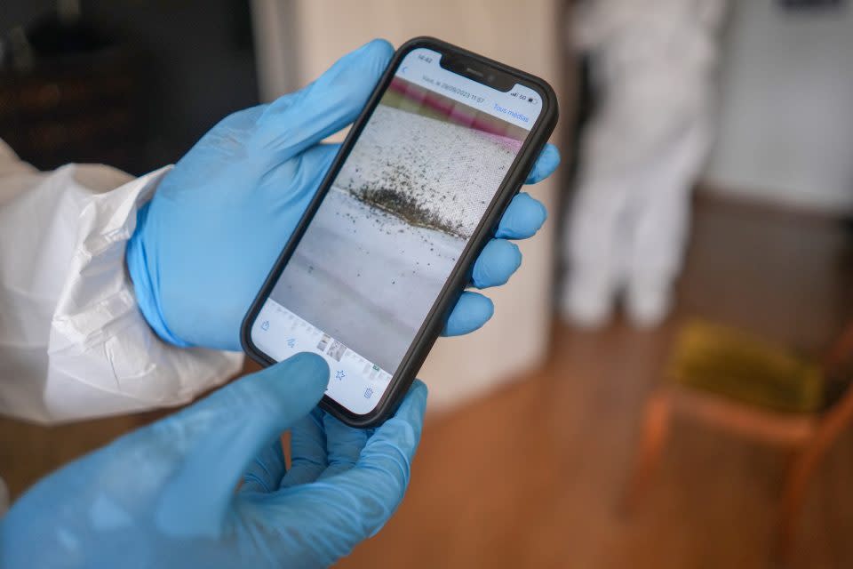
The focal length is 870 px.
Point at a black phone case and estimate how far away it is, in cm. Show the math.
Pixel: (466, 255)
Edge pixels: (322, 407), (506, 66)
Apparent span = sqrt((506 - 322)^2 + (407 - 66)^2) = 387 px
Physical span ≈ 13.9 cm
Depth = focal length * physical span / apparent span = 870 * 13.9 / 387 = 31.2 cm
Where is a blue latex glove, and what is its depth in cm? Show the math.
Pixel: (266, 207)
Edge pixels: (127, 250), (550, 147)
Apparent span = sqrt((550 - 127)^2 + (250 - 147)^2) = 435 px
Physical span ≈ 17.7 cm
Depth = focal length * physical span / apparent span = 870 * 17.7 / 435 = 35.4 cm
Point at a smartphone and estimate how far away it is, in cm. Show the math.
Pixel: (401, 224)
Edge pixels: (321, 405), (494, 61)
Apparent span = sqrt((494 - 321)^2 + (405 - 61)^2) = 385 px
Physical span ≈ 14.4 cm
Depth = focal length * physical span / apparent span = 870 * 14.4 / 385 = 32.5 cm
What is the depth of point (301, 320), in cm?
33.3
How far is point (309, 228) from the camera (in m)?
0.342
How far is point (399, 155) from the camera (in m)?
0.333
